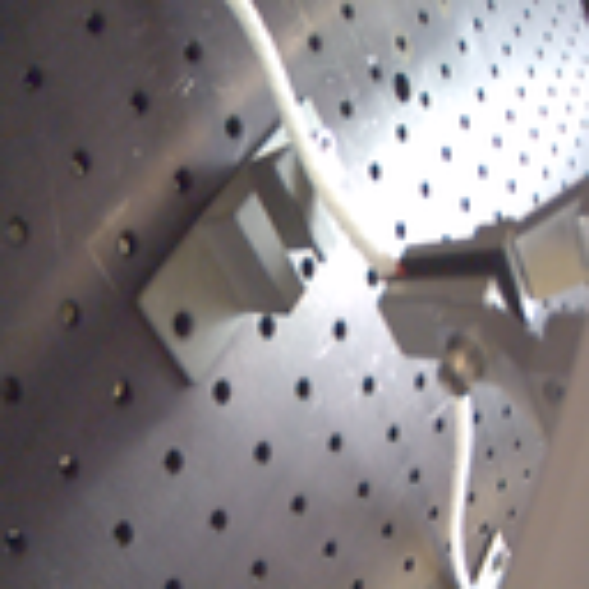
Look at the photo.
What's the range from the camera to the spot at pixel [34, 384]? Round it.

I'd say 13 centimetres.

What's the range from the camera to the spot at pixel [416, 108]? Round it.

I'd say 22 centimetres.

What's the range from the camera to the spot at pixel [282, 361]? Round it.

I'd say 18 centimetres.

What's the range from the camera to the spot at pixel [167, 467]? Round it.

I'd say 16 centimetres.

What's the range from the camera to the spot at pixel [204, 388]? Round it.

I'd say 16 centimetres.

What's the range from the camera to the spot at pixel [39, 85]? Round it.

I'd say 14 centimetres.

